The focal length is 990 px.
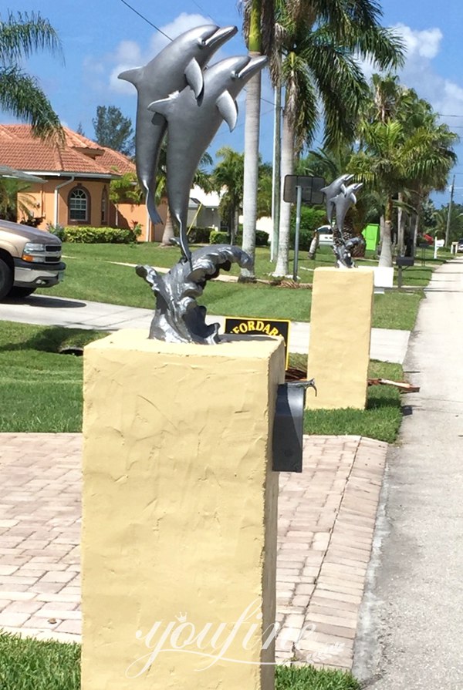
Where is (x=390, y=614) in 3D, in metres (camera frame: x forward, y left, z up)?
(5.07, -0.81, -1.38)

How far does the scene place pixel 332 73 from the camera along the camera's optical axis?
2709cm

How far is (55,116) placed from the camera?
1471 centimetres

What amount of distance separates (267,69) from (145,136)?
2396 cm

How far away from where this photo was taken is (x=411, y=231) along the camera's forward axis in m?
65.1

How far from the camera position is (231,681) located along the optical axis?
342 centimetres

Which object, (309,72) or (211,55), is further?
(309,72)

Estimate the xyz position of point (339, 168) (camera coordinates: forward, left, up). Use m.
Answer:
(49.94, -5.47, 8.91)

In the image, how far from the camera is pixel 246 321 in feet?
32.6

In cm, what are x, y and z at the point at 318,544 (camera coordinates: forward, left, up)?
(595, -52, -120)

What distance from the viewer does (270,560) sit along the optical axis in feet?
11.7

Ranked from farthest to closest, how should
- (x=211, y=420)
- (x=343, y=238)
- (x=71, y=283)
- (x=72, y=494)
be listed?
(x=71, y=283) > (x=343, y=238) > (x=72, y=494) > (x=211, y=420)

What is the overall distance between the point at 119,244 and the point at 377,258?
18084mm

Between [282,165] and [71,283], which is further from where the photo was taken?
[282,165]

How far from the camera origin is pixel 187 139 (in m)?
3.73

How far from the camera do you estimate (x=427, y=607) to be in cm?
520

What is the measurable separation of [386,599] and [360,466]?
2.62 meters

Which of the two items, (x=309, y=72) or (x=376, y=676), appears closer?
(x=376, y=676)

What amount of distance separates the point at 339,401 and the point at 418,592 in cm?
459

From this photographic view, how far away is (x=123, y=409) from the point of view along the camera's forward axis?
3383 mm

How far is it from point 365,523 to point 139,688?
10.6 feet

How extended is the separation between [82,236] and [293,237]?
1319cm

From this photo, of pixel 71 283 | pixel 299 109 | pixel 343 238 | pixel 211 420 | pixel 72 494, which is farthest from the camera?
pixel 299 109
